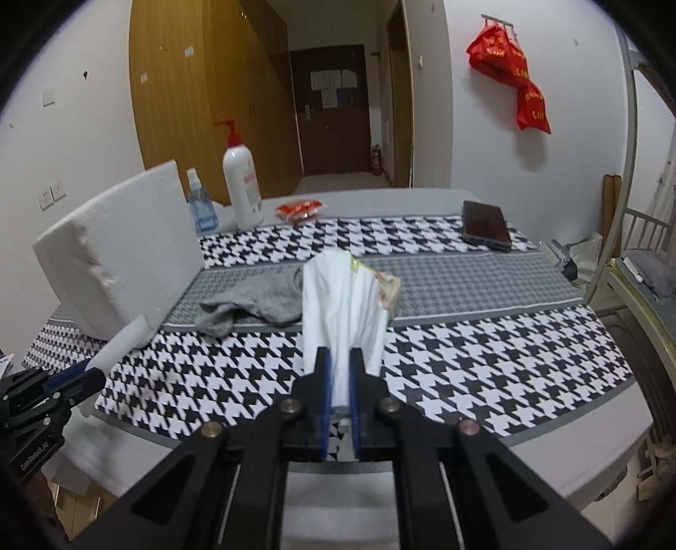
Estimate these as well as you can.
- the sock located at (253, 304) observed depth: 25.1cm
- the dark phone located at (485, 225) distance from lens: 35.3cm
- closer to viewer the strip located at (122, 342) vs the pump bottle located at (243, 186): the strip
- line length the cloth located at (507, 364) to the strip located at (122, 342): 30.8cm
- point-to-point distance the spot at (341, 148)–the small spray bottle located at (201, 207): 359.7cm
